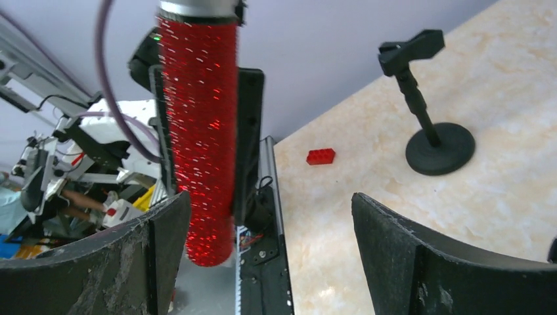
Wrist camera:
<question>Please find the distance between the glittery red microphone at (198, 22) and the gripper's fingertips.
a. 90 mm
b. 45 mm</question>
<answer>a. 90 mm</answer>
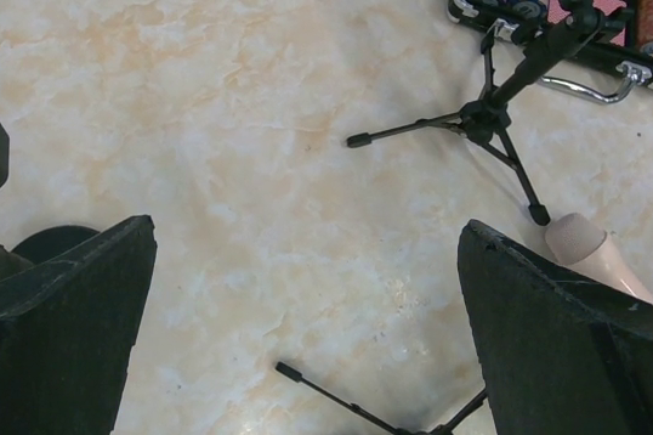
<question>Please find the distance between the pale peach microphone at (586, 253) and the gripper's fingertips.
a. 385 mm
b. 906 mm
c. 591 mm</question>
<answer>a. 385 mm</answer>
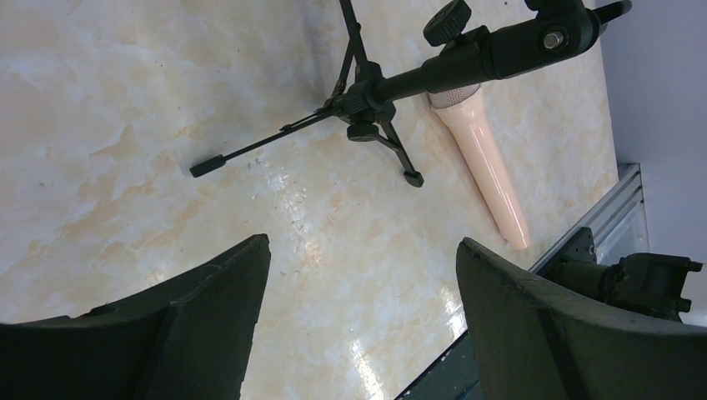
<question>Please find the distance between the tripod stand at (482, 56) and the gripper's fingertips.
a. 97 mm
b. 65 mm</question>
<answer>a. 97 mm</answer>
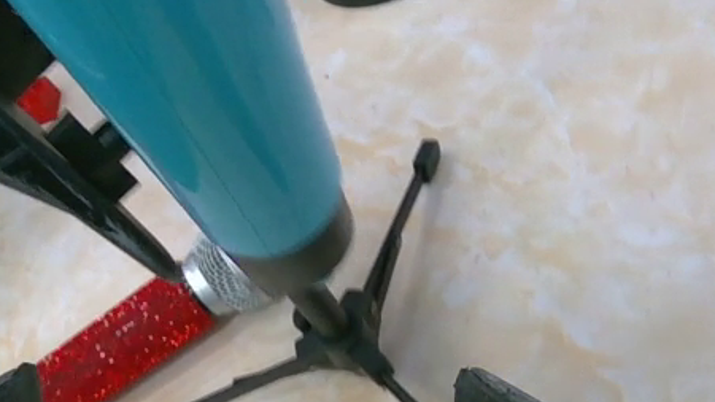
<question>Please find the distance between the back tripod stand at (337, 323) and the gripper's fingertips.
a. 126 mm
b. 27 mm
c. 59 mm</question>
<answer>a. 126 mm</answer>
